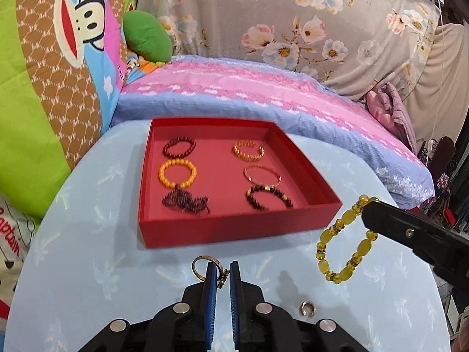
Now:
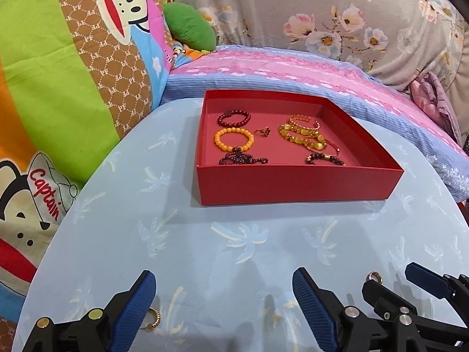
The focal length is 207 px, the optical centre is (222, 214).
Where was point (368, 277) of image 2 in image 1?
[302, 309]
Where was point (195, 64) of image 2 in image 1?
[147, 80]
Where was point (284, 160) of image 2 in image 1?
[225, 195]
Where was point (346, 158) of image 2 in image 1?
[287, 186]
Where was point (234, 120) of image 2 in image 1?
[179, 150]
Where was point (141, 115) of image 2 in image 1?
[91, 141]
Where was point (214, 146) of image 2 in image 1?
[158, 183]
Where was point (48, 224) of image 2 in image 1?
[12, 263]
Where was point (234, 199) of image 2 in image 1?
[175, 242]
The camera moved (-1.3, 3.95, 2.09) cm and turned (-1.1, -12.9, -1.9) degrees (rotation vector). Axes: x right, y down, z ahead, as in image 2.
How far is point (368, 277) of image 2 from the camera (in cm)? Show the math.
Match in image 1: (302, 309)
Lens distortion: too large to triangulate
Estimated depth ~ 14.9 cm
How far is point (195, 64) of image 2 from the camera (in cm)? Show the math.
Match in image 1: (147, 80)
Lens distortion: too large to triangulate
Estimated depth ~ 55.1 cm
